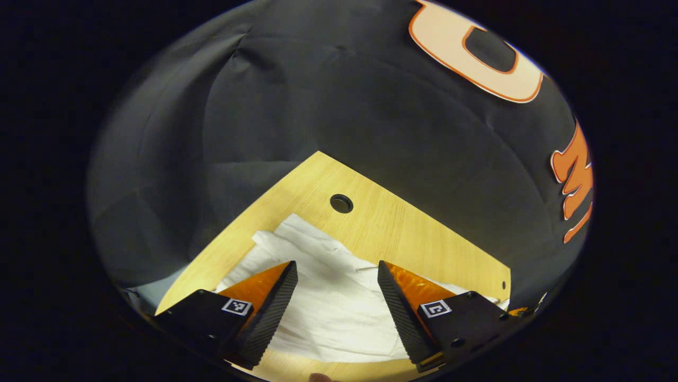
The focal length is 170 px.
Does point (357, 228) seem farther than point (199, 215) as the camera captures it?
No

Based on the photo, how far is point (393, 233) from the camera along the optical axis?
1.275 feet

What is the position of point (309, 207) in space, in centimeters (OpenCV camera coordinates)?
(-6.3, 3.3, 36.2)

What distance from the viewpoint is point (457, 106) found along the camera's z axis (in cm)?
23.5

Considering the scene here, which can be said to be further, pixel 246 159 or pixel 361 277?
pixel 246 159

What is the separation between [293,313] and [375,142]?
43.7 centimetres

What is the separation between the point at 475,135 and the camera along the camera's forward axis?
0.836 ft

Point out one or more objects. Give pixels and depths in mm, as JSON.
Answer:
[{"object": "wooden table", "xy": [402, 233], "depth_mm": 400}]

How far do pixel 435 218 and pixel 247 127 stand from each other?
0.65 meters

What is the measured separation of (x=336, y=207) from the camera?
1.280ft

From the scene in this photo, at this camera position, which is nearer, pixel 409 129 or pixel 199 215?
pixel 409 129

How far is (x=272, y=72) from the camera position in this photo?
27.0 centimetres

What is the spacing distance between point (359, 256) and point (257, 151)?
0.42 m

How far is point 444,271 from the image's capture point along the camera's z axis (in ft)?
1.12

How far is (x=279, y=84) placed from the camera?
301mm

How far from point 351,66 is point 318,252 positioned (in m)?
0.42

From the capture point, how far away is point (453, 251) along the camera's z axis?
412 mm

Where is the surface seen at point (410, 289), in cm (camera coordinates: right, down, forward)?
(4.8, 7.3, 8.9)
